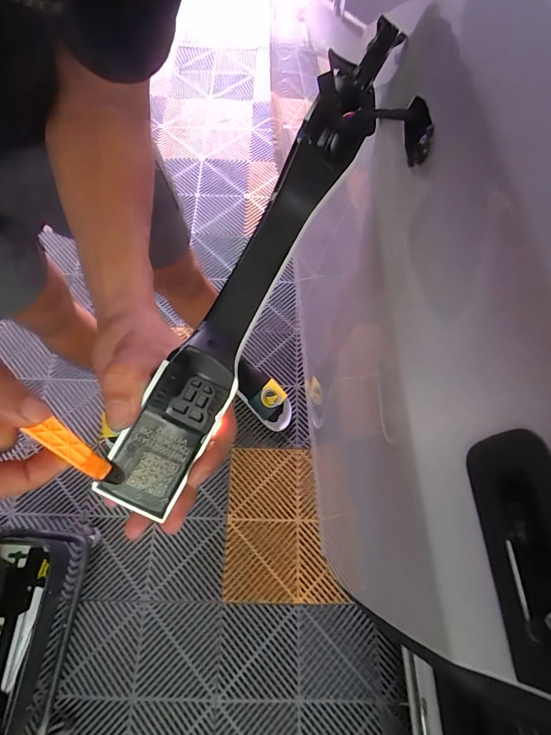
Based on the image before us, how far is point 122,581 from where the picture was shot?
0.95m

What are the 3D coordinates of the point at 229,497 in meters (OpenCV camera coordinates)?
(-0.133, 0.372, 1.044)

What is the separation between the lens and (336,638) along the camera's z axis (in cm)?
91.0

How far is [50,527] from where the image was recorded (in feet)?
3.29

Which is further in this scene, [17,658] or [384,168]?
[17,658]

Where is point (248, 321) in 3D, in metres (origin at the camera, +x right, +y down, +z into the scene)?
(-0.018, -0.031, 0.245)

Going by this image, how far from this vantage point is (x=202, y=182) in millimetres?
1529

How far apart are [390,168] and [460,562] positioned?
227 mm

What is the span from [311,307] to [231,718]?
95.8cm

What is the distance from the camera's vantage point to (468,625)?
0.16 metres

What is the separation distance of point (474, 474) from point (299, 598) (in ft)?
3.12

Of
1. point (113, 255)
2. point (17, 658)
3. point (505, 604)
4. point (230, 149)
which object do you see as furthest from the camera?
point (230, 149)

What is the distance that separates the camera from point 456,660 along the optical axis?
165mm

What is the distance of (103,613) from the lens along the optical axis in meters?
0.92

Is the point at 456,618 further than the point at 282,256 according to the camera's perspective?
No

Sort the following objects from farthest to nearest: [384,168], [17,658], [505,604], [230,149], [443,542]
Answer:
[230,149], [17,658], [384,168], [443,542], [505,604]

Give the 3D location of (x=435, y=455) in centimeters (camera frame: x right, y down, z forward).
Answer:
(8.2, 4.5, 18.8)

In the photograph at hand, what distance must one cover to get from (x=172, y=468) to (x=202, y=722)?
1.00 metres

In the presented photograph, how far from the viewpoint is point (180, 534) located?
99.4 centimetres

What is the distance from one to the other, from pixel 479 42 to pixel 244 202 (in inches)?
53.57

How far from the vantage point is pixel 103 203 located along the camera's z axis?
0.30m

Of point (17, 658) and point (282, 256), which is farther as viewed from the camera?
point (17, 658)

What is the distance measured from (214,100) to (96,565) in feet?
6.33
